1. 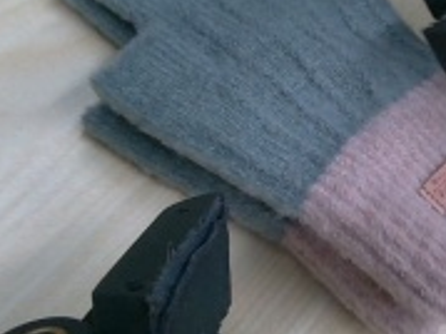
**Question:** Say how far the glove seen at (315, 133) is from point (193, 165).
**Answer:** About 0.037 m

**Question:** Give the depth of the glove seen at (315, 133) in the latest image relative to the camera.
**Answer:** About 0.163 m

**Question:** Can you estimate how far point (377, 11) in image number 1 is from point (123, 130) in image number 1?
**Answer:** About 0.103 m

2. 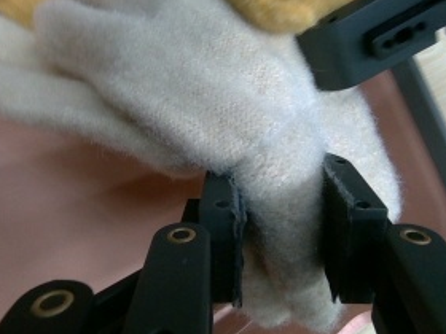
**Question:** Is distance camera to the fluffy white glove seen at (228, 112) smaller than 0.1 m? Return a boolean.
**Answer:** True

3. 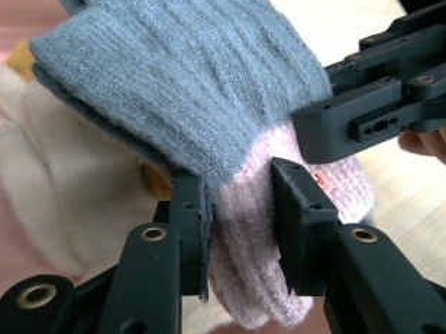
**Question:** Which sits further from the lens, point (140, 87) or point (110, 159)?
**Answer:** Point (110, 159)

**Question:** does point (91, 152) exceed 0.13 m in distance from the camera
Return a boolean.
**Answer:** True

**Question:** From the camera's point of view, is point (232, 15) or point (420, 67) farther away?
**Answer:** Point (420, 67)

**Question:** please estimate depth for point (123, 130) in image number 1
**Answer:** About 0.162 m

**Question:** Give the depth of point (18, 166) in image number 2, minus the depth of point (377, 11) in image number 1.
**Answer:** -0.040 m

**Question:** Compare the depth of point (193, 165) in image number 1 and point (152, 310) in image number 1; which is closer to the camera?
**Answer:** Point (152, 310) in image number 1

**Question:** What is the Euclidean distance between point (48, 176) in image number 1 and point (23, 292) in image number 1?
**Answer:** About 0.032 m

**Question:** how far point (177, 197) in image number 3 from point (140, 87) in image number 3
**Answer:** About 0.034 m

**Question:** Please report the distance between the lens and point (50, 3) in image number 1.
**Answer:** About 0.182 m

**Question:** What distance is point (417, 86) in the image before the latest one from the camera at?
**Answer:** About 0.145 m

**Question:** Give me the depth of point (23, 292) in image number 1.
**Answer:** About 0.144 m

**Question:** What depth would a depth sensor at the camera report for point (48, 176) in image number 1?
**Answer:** About 0.158 m

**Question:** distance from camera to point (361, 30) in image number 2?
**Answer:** About 0.082 m

